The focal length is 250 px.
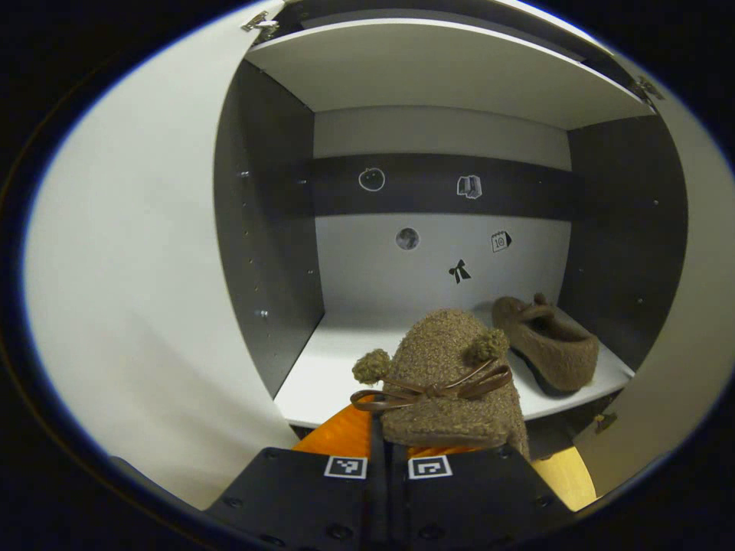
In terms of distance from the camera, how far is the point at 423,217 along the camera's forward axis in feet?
1.25

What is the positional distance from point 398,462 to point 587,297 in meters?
0.46

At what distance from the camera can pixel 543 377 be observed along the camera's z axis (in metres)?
0.20

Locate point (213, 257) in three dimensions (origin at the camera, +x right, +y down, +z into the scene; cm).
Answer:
(-10.7, -1.4, 14.6)

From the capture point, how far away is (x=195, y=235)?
0.414ft

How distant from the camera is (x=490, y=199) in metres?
0.36

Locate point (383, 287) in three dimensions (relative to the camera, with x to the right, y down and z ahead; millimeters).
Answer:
(28, 24, 435)

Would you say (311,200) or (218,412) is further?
(311,200)

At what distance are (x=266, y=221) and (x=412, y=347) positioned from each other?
0.650 feet

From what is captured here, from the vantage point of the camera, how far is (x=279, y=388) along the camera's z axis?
0.25 metres

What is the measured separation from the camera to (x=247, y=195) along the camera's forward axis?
19.3cm

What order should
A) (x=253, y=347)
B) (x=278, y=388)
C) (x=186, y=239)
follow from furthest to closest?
(x=278, y=388)
(x=253, y=347)
(x=186, y=239)

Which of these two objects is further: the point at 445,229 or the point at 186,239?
the point at 445,229

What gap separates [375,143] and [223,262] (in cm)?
31.6

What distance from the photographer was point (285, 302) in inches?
11.49

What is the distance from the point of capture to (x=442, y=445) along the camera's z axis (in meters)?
0.08

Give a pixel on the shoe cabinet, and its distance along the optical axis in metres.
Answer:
(266, 229), 0.238 metres

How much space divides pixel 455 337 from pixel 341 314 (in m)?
0.33
